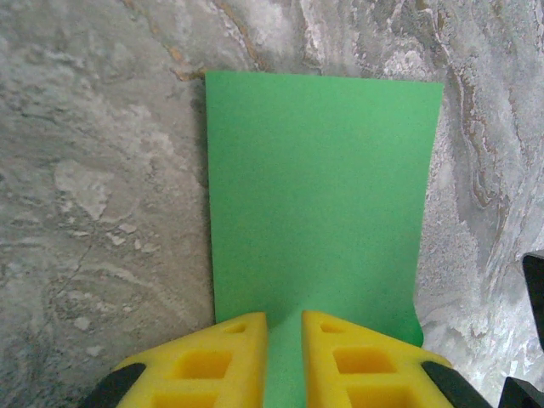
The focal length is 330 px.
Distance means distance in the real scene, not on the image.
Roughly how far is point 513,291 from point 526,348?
0.459 ft

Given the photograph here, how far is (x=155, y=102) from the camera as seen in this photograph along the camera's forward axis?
2.46 inches

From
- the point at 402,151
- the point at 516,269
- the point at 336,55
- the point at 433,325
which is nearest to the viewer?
the point at 336,55

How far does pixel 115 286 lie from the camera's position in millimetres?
65

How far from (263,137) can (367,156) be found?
42 mm

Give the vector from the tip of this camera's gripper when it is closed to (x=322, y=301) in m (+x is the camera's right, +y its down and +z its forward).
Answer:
(0.014, -0.004, 0.016)

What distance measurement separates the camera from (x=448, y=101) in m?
0.132

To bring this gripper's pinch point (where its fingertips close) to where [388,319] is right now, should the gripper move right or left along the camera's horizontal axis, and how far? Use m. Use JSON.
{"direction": "right", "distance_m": 0.046}

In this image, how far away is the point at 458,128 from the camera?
14.3 centimetres

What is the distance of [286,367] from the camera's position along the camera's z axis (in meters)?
0.104

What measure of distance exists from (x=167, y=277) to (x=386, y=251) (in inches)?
3.33

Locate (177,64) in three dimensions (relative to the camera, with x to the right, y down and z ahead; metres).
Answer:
(-0.019, -0.027, 0.064)

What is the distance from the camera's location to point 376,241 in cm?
12.0

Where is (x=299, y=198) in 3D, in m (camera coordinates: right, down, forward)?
(0.006, -0.002, 0.091)

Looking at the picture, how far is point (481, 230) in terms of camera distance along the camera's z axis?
0.187 m

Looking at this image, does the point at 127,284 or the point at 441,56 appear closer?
the point at 127,284

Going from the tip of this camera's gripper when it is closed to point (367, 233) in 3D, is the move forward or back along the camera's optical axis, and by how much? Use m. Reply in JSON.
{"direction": "forward", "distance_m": 0.023}

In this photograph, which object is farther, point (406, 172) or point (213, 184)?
point (406, 172)

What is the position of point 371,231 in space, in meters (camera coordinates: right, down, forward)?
(0.034, 0.009, 0.117)

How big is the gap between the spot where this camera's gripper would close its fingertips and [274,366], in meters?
0.016

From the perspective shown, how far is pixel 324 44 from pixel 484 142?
120 millimetres

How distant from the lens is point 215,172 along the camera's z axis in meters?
0.073

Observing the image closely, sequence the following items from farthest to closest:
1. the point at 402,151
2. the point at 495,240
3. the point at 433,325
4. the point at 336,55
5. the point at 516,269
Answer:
the point at 516,269, the point at 495,240, the point at 433,325, the point at 402,151, the point at 336,55

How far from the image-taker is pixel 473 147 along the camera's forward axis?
0.516ft

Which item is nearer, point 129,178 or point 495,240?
point 129,178

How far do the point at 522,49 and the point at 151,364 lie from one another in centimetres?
21.2

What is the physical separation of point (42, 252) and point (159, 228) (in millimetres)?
20
